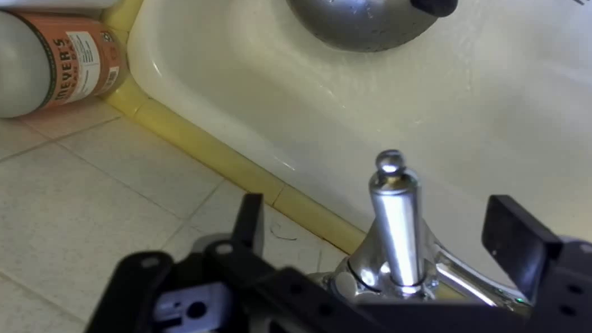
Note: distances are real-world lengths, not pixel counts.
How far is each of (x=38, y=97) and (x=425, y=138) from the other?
0.413m

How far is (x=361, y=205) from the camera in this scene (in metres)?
0.411

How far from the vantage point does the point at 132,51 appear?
377 millimetres

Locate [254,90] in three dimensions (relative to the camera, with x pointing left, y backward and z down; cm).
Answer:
(4.9, -48.1, -8.9)

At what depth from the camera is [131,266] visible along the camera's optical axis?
10.5cm

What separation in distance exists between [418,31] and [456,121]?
147 mm

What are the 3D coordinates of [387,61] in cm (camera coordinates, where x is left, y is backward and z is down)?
(-10.9, -49.4, -12.6)

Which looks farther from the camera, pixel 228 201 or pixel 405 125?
pixel 405 125

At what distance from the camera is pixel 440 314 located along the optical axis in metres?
0.092

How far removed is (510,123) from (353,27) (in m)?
0.247

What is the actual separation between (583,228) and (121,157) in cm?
54.7

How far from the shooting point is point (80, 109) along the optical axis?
1.122ft

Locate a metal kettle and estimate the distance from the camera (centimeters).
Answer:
(369, 17), 37.4 centimeters

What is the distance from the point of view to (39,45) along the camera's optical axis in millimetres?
261

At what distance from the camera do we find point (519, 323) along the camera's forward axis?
0.088m

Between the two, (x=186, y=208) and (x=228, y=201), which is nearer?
(x=186, y=208)

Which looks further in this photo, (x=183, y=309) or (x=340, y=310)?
(x=183, y=309)

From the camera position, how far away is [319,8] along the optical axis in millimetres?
380
